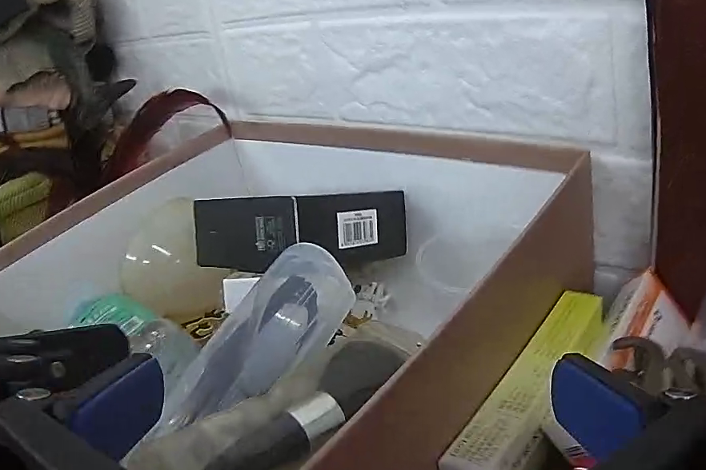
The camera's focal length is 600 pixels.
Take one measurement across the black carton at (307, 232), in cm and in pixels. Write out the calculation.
Actual size ~ 13.6 cm
Edge pixels: (196, 237), (405, 228)
Size in pixels = sqrt((405 - 196)**2 + (237 - 228)**2) = 209 px
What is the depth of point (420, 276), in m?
0.411
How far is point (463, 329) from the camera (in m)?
0.211
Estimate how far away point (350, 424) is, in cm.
16.7
